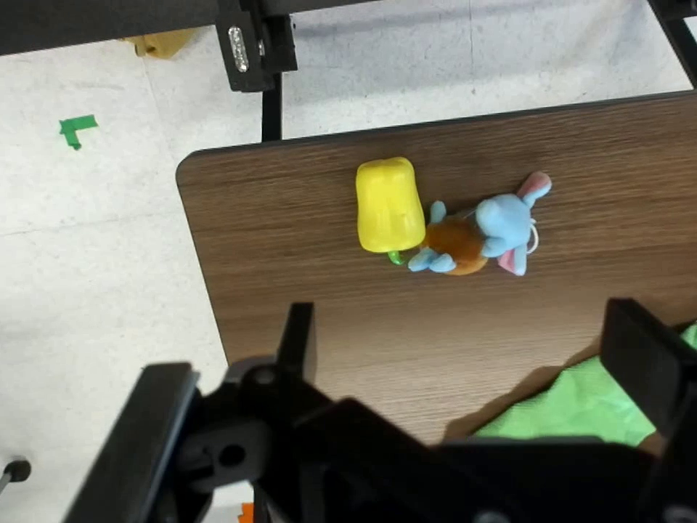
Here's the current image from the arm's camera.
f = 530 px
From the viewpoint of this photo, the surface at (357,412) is 4 inches away.
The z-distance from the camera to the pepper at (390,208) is 12 inches.
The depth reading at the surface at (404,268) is 15 inches.
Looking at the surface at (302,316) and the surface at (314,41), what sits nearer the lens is the surface at (302,316).
